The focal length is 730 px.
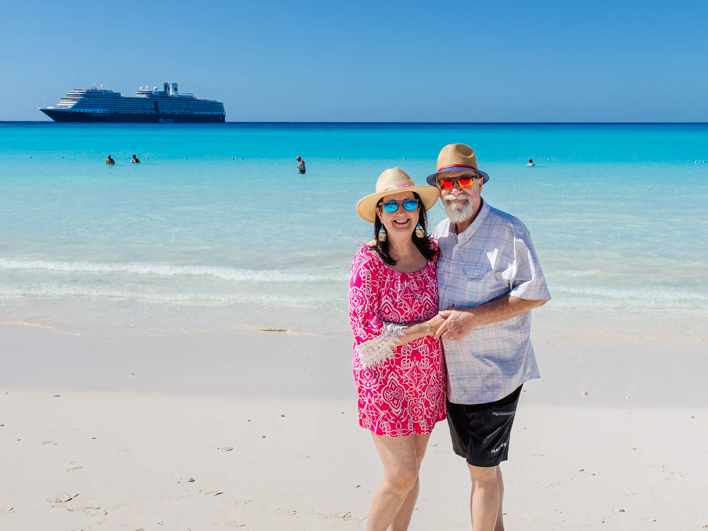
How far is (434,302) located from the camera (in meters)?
2.75

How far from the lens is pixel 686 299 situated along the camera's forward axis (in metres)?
7.80

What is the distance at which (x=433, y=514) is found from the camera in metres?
3.51

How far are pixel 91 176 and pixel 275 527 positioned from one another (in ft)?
83.8

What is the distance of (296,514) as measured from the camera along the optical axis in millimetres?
3542

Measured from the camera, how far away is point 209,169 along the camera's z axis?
102 feet

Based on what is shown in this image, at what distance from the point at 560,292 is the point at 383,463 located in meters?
5.90

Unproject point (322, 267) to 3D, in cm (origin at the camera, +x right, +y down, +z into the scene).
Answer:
(-42, 3, 1014)

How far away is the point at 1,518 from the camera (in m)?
3.54

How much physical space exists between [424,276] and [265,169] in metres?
28.4

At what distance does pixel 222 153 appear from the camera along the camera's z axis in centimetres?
4357

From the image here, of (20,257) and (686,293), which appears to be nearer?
(686,293)

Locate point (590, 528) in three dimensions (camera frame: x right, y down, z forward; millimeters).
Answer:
(1107, 1231, 3320)

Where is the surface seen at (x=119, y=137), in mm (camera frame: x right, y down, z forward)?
(-22039, -12127, 71091)

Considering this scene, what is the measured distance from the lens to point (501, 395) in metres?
2.72

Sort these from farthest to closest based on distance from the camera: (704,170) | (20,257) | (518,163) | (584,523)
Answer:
(518,163)
(704,170)
(20,257)
(584,523)

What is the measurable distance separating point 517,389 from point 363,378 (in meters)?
0.60

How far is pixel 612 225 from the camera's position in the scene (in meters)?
13.5

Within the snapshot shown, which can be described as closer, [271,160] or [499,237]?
[499,237]

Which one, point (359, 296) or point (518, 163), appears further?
point (518, 163)

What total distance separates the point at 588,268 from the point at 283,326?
4675 mm

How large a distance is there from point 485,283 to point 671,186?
21.8 m

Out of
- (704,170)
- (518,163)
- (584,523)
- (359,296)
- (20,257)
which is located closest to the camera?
(359,296)
